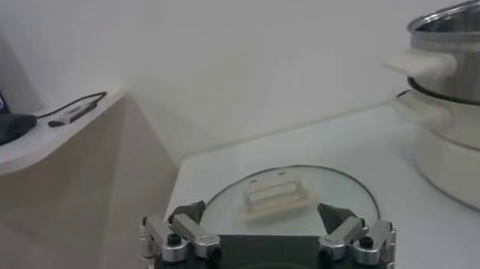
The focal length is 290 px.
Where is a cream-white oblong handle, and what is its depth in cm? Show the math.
Location: (425, 65)
Opposite edges: (387, 61), (455, 70)
Size in the image = √((455 − 387)² + (70 − 61)²) = 69 px
Actual size ≈ 7.6 cm
Depth = focal length × actual size / size in the image = 290 × 7.6 / 69 = 31.9 cm
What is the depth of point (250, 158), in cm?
63.8
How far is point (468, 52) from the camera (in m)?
0.290
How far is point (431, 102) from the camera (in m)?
0.352
